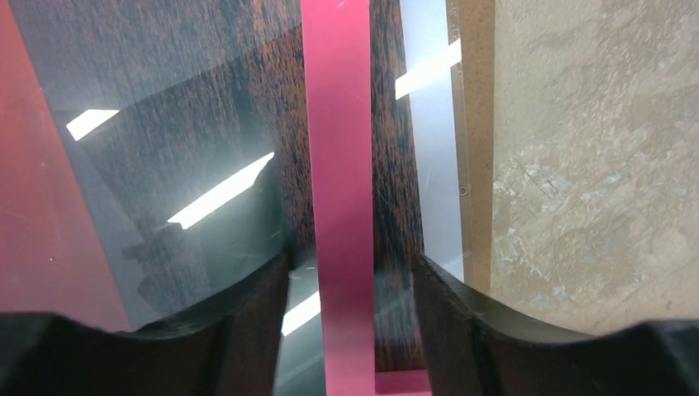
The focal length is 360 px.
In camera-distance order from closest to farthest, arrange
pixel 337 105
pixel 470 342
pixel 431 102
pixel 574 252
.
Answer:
pixel 470 342 → pixel 337 105 → pixel 431 102 → pixel 574 252

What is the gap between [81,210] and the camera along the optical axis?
14.7 centimetres

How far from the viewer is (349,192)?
12.3 cm

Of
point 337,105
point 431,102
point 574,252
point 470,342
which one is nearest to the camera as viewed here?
point 470,342

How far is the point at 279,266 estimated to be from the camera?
126 millimetres

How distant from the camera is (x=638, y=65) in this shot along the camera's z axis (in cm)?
13.8

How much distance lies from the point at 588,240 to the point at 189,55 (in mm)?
182

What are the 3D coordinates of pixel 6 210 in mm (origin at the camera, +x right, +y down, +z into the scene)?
(-144, 3, 146)

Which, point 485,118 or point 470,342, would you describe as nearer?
point 470,342

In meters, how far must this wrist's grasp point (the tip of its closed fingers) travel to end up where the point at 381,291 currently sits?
0.021

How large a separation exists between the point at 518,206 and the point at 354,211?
0.076 meters

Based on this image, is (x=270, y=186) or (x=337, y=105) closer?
(x=337, y=105)

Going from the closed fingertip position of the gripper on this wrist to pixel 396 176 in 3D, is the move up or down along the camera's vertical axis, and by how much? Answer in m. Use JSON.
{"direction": "up", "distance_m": 0.037}

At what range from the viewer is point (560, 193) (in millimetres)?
152

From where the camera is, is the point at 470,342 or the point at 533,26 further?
the point at 533,26

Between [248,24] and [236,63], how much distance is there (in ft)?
0.046

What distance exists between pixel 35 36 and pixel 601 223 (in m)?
0.237

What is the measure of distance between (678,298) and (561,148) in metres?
0.100

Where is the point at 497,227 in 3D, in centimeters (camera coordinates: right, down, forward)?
(6.1, 1.0, 15.5)

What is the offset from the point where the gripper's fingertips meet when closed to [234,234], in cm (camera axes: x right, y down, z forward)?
(-4.9, -1.3, 0.2)

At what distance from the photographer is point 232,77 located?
133mm

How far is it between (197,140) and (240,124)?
1.8 cm

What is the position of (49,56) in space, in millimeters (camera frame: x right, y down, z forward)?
(-113, -54, 130)

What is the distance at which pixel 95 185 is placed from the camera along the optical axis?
14.4cm

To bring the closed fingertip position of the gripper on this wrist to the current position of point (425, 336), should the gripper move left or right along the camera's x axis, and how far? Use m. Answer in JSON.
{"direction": "right", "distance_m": 0.026}

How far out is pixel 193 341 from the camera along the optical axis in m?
0.061

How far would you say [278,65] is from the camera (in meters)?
0.132
